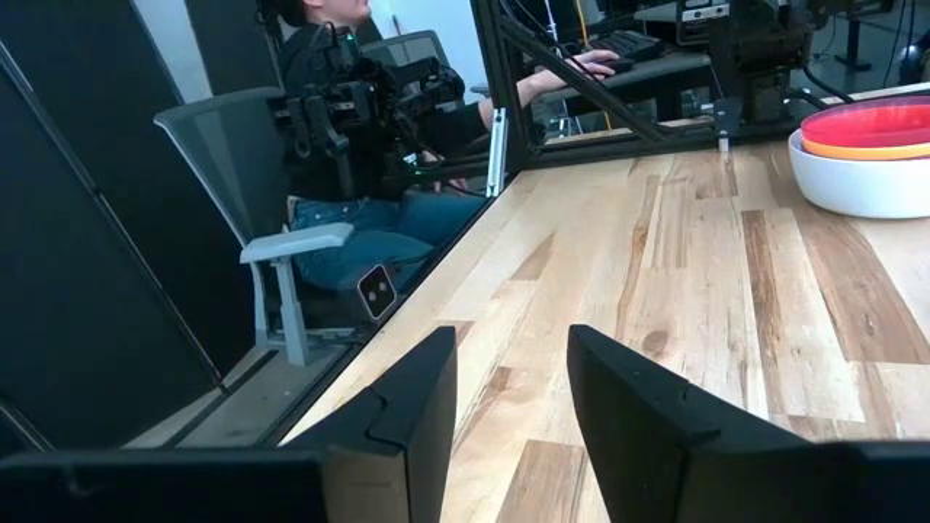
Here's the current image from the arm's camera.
fingers to the white bowl @ <869, 189> forward along the gripper's pointing direction: 29.6 centimetres
side shift to align with the white bowl @ <869, 189>: right by 32.1 centimetres
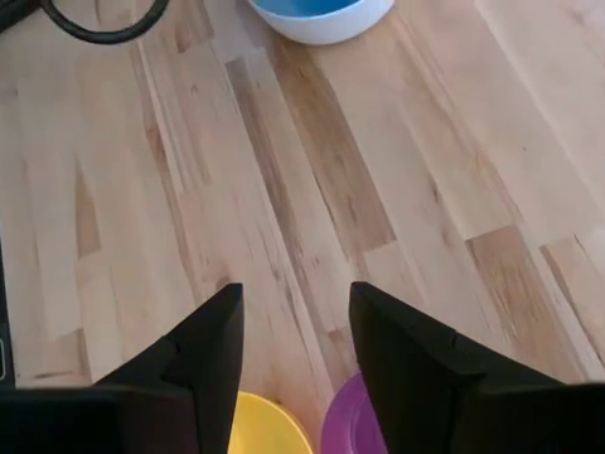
fingers to the purple bowl @ <352, 435> forward along the gripper's pointing direction: 13.6 centimetres
side shift to align with the purple bowl @ <352, 435>: right by 5.4 centimetres
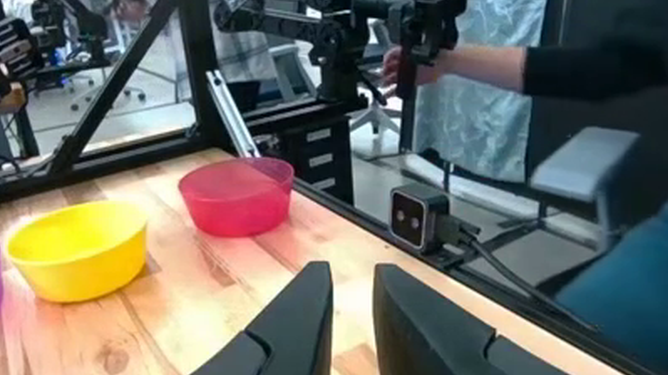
fingers to the yellow bowl @ <86, 261> forward along the gripper's pointing direction: 28.7 centimetres
side shift to align with the yellow bowl @ <86, 261>: left by 18.5 centimetres
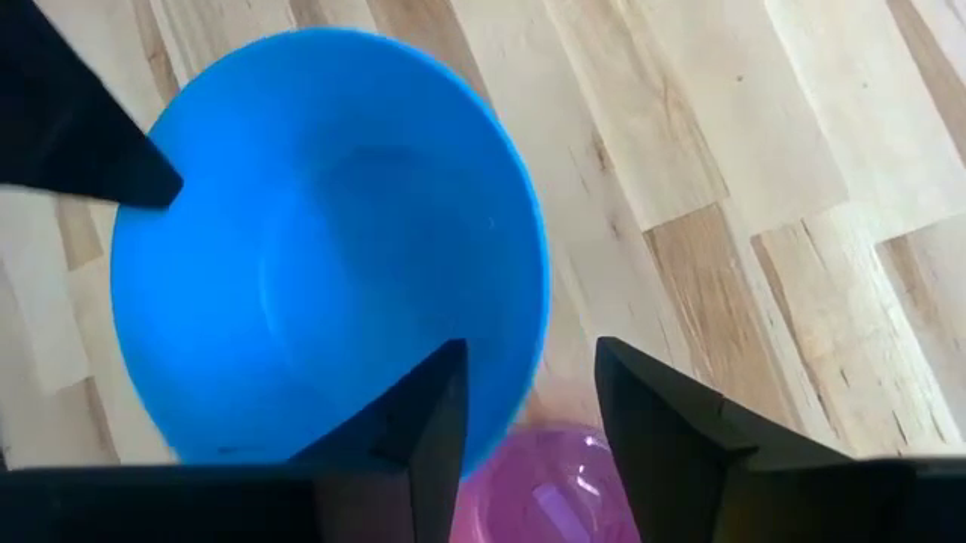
fingers to the blue bowl @ <343, 248> forward along the gripper's pointing direction: 5.0 centimetres
side shift to align with the blue bowl @ <343, 248>: left by 5.8 centimetres
